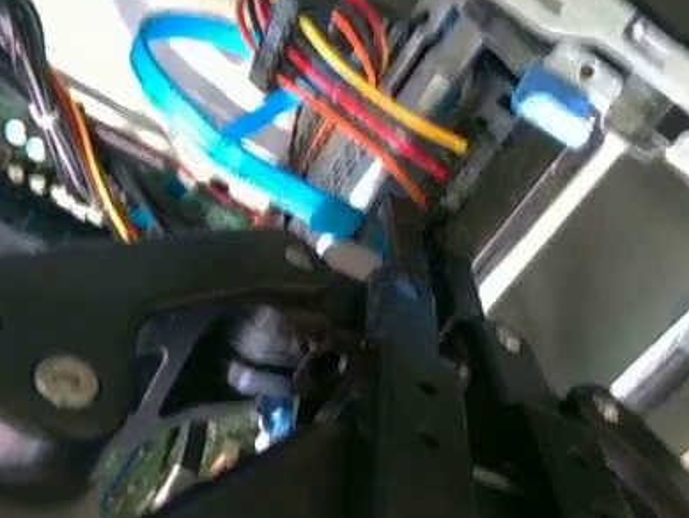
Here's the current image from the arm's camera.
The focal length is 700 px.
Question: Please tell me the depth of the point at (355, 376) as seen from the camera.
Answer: Approximately 4.0 inches

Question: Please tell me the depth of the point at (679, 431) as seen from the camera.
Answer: Approximately 6.7 inches

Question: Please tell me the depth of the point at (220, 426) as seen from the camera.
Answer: Approximately 14.9 inches

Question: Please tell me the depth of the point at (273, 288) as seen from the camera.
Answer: Approximately 4.2 inches

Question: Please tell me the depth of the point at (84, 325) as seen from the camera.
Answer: Approximately 3.2 inches

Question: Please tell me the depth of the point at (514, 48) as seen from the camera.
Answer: Approximately 5.7 inches

